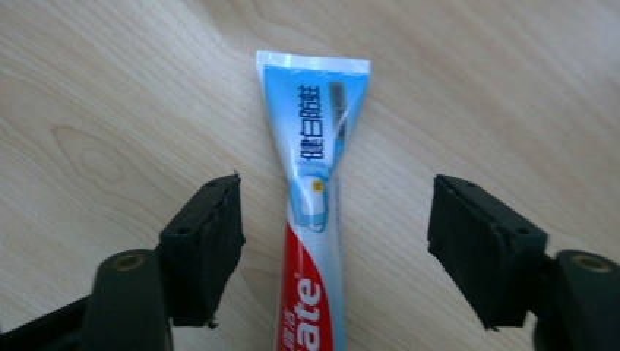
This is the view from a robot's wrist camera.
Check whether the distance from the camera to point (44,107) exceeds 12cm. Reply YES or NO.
YES
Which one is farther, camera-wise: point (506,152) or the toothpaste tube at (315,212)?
Point (506,152)
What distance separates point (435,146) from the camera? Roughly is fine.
18cm
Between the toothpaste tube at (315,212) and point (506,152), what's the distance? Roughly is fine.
13cm
